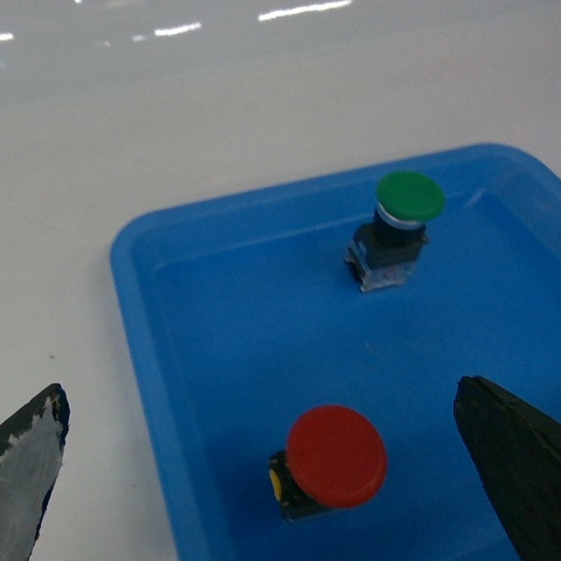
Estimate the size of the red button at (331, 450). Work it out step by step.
Actual size ≈ 3.8 cm
Opposite edges: (299, 418), (374, 493)
Size in the image = √((374 − 299)² + (493 − 418)²) = 106 px
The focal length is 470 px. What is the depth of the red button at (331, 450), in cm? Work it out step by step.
Distance from the camera = focal length × actual size ÷ size in the image = 470 × 3.8 ÷ 106 = 16.8 cm
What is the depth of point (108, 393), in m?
0.274
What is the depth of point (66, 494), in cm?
24.1
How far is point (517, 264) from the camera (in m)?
0.335
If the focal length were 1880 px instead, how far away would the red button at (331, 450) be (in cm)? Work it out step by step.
Distance from the camera = focal length × actual size ÷ size in the image = 1880 × 3.8 ÷ 106 = 67.4 cm
